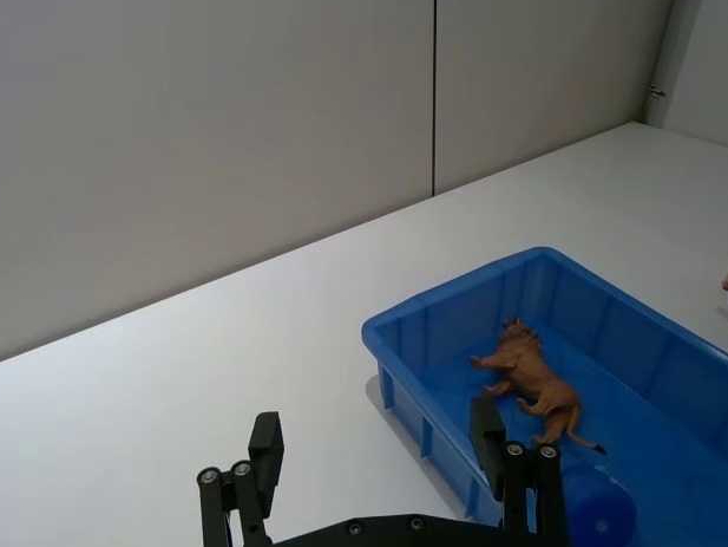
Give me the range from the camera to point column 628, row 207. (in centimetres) 55.8 cm
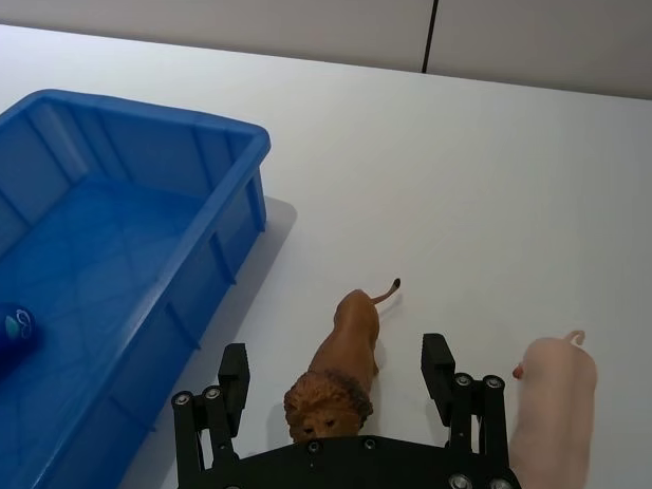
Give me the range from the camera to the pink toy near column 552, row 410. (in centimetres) 16.7 cm
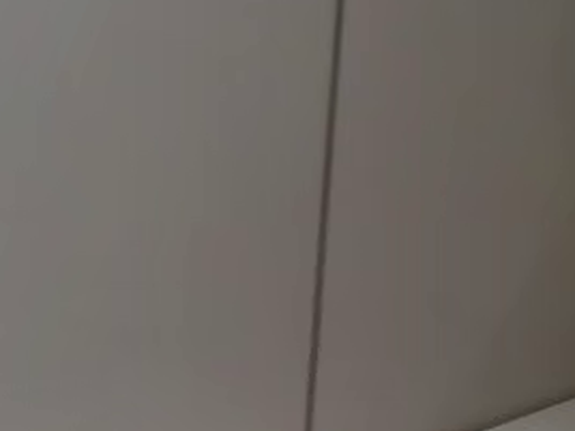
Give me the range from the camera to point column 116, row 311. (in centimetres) 51.0 cm
